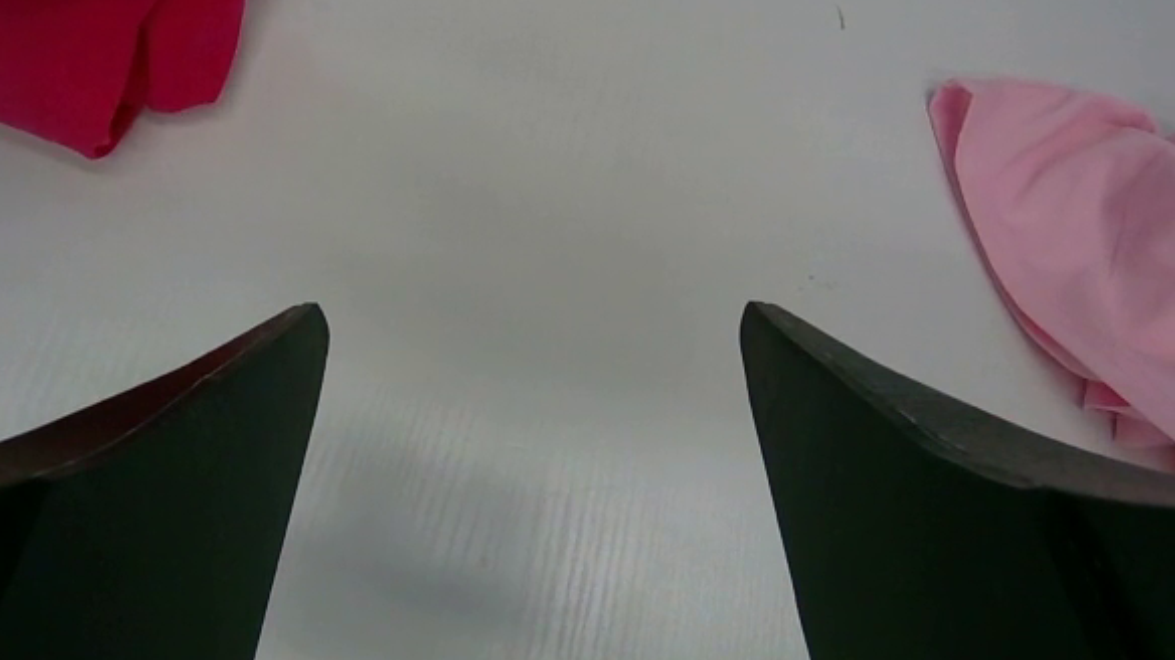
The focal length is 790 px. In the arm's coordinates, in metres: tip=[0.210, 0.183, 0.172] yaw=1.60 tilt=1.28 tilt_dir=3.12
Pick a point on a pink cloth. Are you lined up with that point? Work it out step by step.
Pink cloth: pixel (1065, 176)
Where the gripper would land if lowered vertically: (469, 439)
Offset right in the image ≈ 0.283 m
Offset up in the image ≈ 0.126 m
Image right, in the arm's axes = (cos(yaw), sin(yaw)) = (cos(1.60), sin(1.60)) = (-0.029, 1.000)
Image up, in the arm's axes = (-sin(yaw), cos(yaw)) = (-1.000, -0.029)
Move = offset right × image right + offset up × image up = 0.283 × (-0.029, 1.000) + 0.126 × (-1.000, -0.029) = (-0.134, 0.279) m
Goal = tip + move = (0.210, 0.183) + (-0.134, 0.279) = (0.076, 0.462) m
Length of the move = √((-0.134)² + 0.279²) = 0.310 m
Lined up (within 0.02 m)? 0.310 ≥ 0.02, so no
